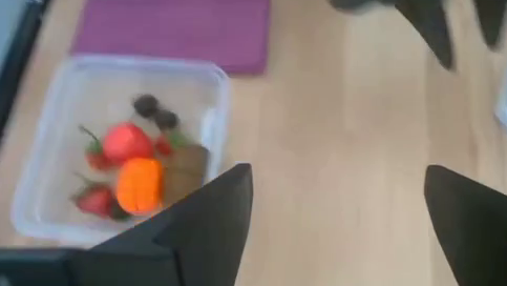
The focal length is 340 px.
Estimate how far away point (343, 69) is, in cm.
40.4
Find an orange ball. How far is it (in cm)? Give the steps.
Location: (139, 183)
Opposite edges: (139, 158), (139, 215)
Apparent size = 215 − 158 = 57 px
True size ≈ 5.3 cm
Depth = focal length × true size / apparent size = 340 × 5.3 / 57 = 31.6 cm
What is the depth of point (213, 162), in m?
0.35
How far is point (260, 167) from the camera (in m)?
0.37
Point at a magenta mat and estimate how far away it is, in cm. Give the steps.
Location: (176, 20)
Opposite edges: (78, 26), (268, 26)
Apparent size = 268 − 78 = 190 px
True size ≈ 23.8 cm
Depth = focal length × true size / apparent size = 340 × 23.8 / 190 = 42.6 cm
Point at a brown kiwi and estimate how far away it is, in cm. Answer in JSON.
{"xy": [185, 169], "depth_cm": 32.1}
